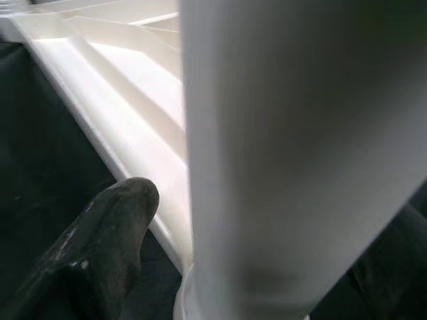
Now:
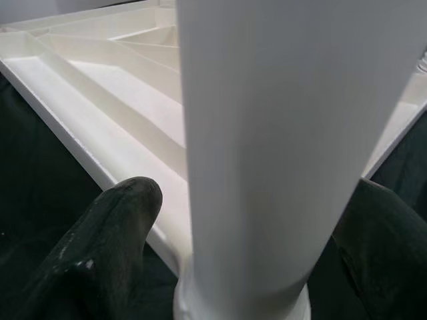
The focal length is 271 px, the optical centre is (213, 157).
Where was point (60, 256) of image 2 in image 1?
on the gripper
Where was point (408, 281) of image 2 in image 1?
on the gripper
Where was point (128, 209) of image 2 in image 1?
on the gripper
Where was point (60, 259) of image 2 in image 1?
on the gripper
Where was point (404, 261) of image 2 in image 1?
on the gripper
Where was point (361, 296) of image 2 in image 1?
on the gripper
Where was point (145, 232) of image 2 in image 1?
on the gripper
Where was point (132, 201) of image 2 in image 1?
on the gripper
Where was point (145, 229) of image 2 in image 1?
on the gripper
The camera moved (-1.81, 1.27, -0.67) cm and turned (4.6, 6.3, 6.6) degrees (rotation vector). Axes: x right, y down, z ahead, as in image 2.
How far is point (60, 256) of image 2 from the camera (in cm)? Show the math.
Match in image 1: it moves with the camera, so can't triangulate
Depth ≈ 5.7 cm
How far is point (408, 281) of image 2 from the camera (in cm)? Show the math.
Match in image 1: it moves with the camera, so can't triangulate
Depth ≈ 5.8 cm
